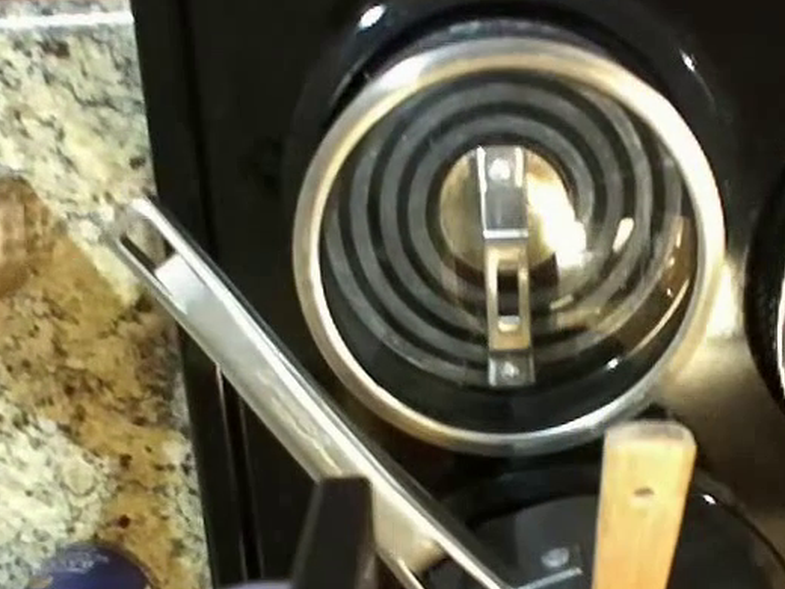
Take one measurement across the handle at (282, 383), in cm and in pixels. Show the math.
True span ≈ 16.0 cm
Edges: (131, 206), (435, 561)
Span in pixels = √((435 - 131)² + (561 - 206)²) = 467 px
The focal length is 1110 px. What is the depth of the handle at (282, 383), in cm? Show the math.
Depth = focal length · true span / span in pixels = 1110 · 16.0 / 467 = 38.0 cm
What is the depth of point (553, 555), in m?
0.424
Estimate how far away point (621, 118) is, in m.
0.438
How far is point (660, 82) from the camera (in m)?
0.439
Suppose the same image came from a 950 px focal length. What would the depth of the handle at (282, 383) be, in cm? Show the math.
Depth = focal length · true span / span in pixels = 950 · 16.0 / 467 = 32.5 cm
